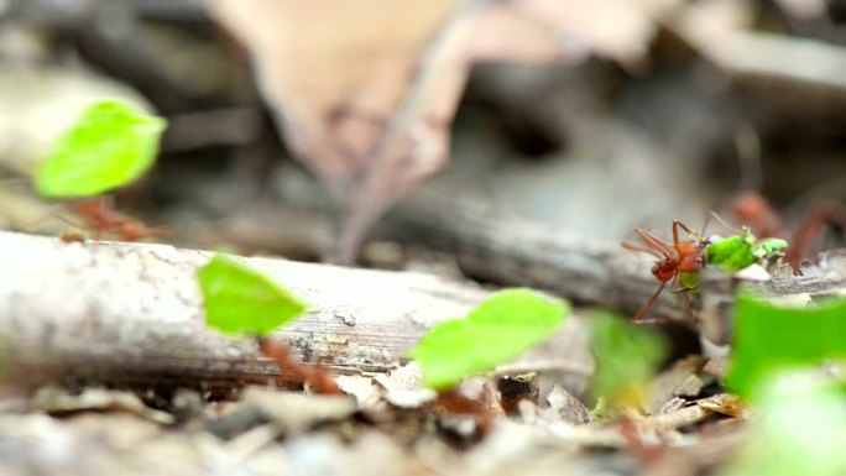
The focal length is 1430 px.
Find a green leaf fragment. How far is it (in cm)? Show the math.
Location: (486, 336)
Endpoints: (422, 366), (562, 301)
Size in pixels = sqrt((562 - 422)**2 + (366 - 301)**2) = 154 px
Physical size ~ 1.1 cm
Distance = focal length * physical size / size in pixels = 1430 * 1.1 / 154 = 10.2 cm
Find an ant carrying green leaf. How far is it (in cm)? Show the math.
Location: (696, 259)
Endpoints: (652, 268), (786, 241)
Size in pixels = sqrt((786 - 652)**2 + (268 - 241)**2) = 137 px
Physical size ~ 1.2 cm
Distance = focal length * physical size / size in pixels = 1430 * 1.2 / 137 = 12.5 cm
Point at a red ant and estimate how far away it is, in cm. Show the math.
Location: (109, 223)
Endpoints: (38, 220), (170, 233)
Size in pixels = sqrt((170 - 38)**2 + (233 - 220)**2) = 133 px
Physical size ~ 1.4 cm
Distance = focal length * physical size / size in pixels = 1430 * 1.4 / 133 = 15.1 cm
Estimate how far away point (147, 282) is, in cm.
11.0
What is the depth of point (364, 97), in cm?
17.9
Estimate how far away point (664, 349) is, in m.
0.134
